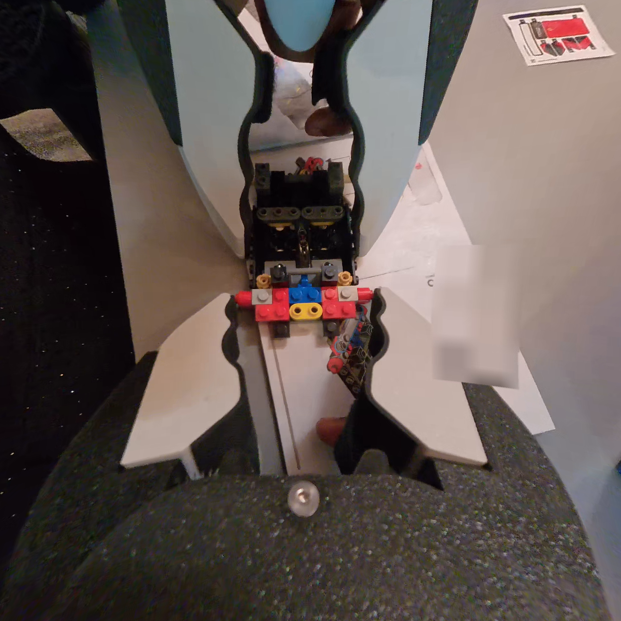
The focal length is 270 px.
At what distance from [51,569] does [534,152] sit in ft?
0.89

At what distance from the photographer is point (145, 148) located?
170mm

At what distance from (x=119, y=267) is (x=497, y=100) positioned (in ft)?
0.92

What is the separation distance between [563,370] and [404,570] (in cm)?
15.4

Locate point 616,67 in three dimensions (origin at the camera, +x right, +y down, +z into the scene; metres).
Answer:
(0.220, -0.174, 0.198)

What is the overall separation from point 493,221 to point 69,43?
14.87 inches

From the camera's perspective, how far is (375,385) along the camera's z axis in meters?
0.08

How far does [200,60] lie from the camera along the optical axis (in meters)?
0.09

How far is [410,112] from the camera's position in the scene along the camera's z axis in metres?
0.10

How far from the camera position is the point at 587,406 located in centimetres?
13.7

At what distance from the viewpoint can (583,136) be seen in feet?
0.59

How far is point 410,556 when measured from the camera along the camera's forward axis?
43 millimetres

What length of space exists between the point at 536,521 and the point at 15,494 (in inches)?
8.92

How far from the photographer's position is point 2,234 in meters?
0.16

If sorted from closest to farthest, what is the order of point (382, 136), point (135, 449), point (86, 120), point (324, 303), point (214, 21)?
1. point (135, 449)
2. point (214, 21)
3. point (382, 136)
4. point (324, 303)
5. point (86, 120)

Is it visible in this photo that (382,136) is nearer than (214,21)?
No

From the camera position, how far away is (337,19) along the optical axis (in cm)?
10.4

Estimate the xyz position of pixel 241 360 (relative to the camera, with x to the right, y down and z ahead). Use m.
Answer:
(-0.036, 0.026, 0.139)

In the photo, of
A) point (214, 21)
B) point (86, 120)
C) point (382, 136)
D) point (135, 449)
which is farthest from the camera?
point (86, 120)

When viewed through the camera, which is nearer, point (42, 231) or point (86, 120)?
point (42, 231)

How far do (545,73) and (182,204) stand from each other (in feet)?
0.88

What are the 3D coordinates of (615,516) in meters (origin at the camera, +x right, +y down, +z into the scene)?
(0.139, 0.094, 0.124)

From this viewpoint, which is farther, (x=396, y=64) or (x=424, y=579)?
(x=396, y=64)
